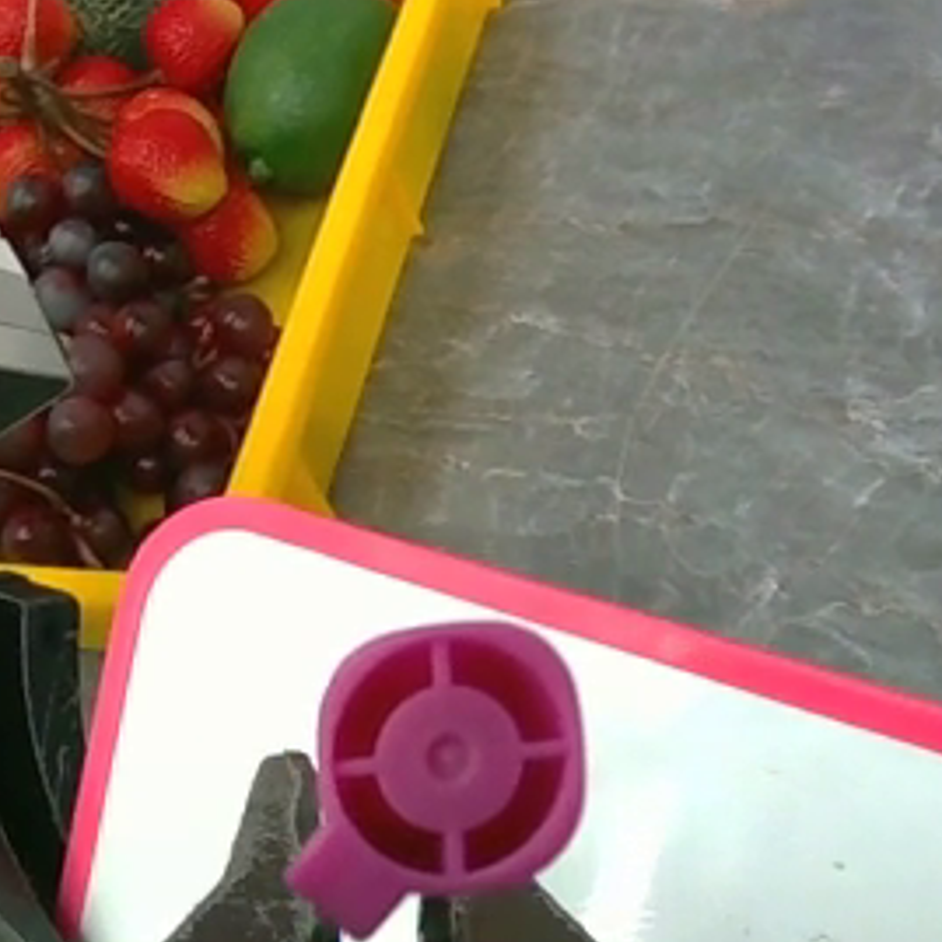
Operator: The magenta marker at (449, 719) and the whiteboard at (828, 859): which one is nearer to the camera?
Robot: The magenta marker is closest.
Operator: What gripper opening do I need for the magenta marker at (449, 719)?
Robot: It's about 1.8 centimetres across.
